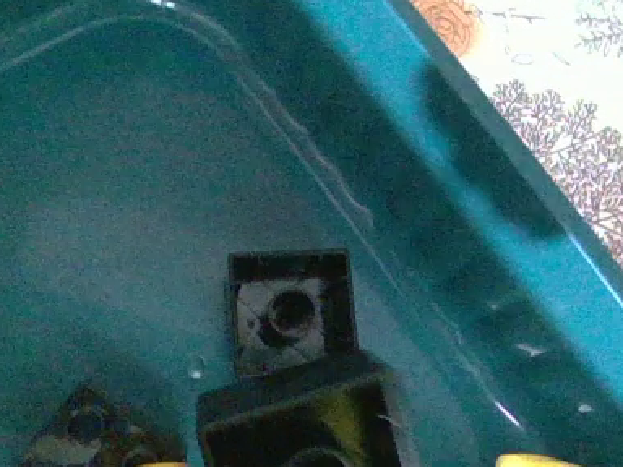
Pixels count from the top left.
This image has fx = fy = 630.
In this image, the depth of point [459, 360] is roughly 18.6 cm.
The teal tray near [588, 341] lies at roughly 14.7 cm from the camera.
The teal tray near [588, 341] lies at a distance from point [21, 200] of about 15.4 cm.
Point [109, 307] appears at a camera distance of 17.6 cm.
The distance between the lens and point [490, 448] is 18.2 cm.
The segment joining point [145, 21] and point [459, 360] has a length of 14.0 cm.
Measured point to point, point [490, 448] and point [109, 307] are 11.7 cm apart.
